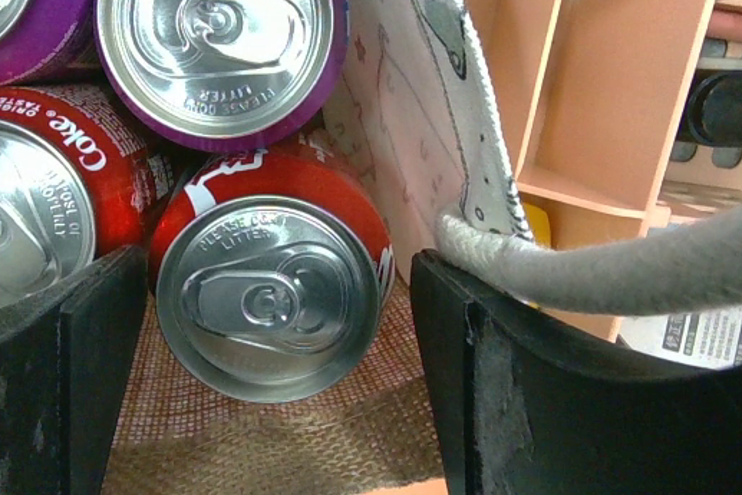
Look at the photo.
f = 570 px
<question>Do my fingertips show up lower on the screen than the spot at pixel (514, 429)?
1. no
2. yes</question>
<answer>1</answer>
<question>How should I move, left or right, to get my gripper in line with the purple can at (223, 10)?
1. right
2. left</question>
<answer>2</answer>
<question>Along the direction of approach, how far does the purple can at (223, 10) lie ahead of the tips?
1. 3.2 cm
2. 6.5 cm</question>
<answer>1</answer>
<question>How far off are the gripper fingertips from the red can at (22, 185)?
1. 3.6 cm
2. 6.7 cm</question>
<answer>2</answer>
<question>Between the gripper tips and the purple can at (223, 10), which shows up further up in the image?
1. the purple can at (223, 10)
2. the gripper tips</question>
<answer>1</answer>
